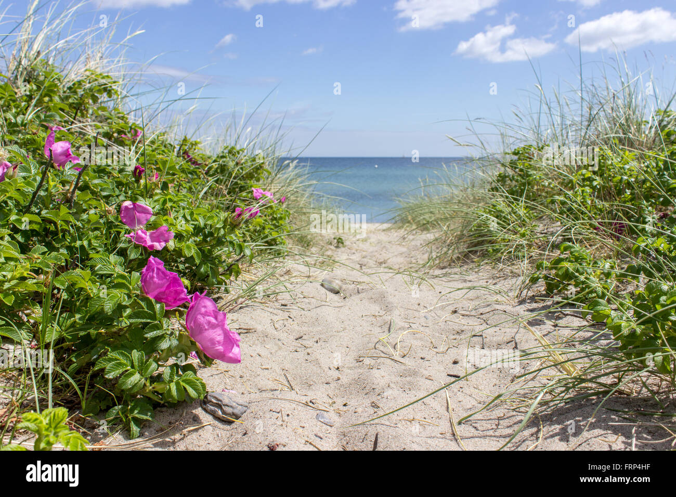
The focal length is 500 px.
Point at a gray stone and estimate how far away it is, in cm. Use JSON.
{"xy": [223, 406], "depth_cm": 61.6}
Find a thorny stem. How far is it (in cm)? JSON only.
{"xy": [81, 173], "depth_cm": 67.3}
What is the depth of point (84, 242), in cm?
65.0
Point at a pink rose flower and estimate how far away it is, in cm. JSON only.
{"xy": [212, 330], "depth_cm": 54.0}
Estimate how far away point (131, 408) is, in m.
0.565
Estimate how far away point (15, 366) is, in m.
0.580
